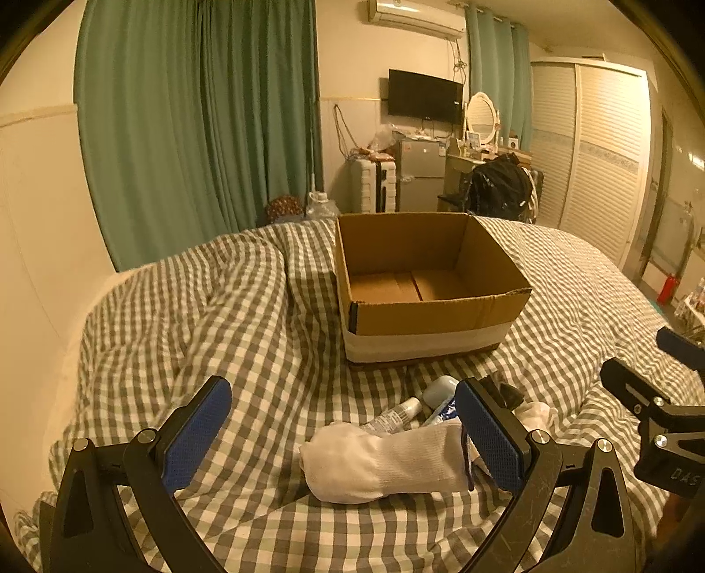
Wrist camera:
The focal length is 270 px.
| the point at (326, 327) depth | 34.2 cm |
| the point at (365, 473) depth | 15.6 cm |
| the point at (486, 236) depth | 34.8 cm |
| the point at (124, 200) depth | 69.4 cm |
| the point at (352, 491) depth | 15.3 cm |
| the point at (469, 142) depth | 184.4 cm |
